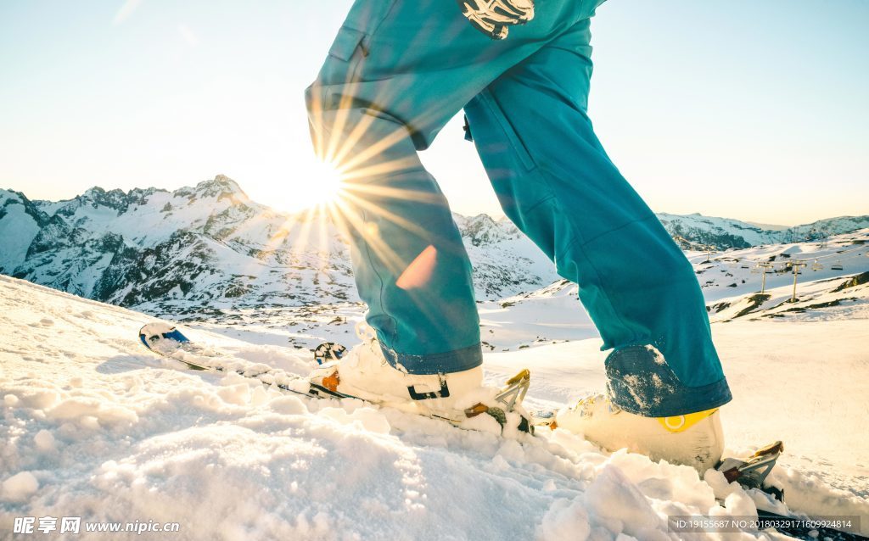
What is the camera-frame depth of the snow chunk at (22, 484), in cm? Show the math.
Opposite edges: (0, 498), (38, 480)
True span across the line of sight ≈ 5.6 cm
Span in the image = sqrt((38 - 0)^2 + (498 - 480)^2) = 42 px
Focal length ≈ 420 px
Distance from the camera = focal length * true span / span in the image = 420 * 5.6 / 42 = 56.0 cm
